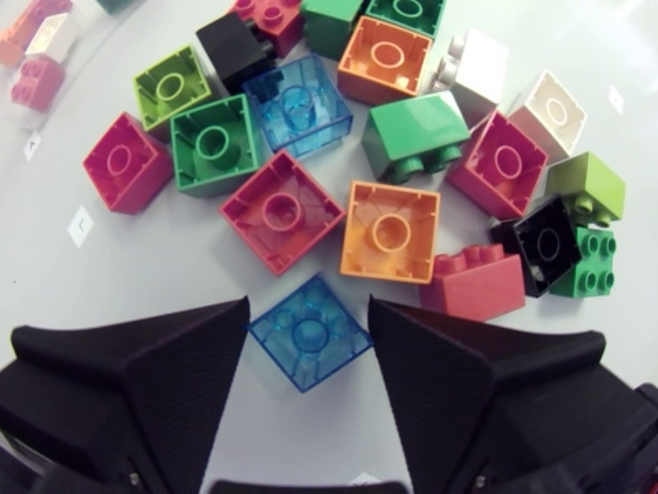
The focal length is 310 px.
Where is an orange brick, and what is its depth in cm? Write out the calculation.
Pixel: (392, 220)
Opposite edges: (385, 278), (397, 187)
Size in the image = √((397 − 385)² + (278 − 187)²) = 92 px
Physical size ≈ 3.1 cm
Depth = focal length × physical size ÷ size in the image = 310 × 3.1 ÷ 92 = 10.4 cm
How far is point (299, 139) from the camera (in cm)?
10.3
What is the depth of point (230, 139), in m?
0.110
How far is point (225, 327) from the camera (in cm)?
8.5
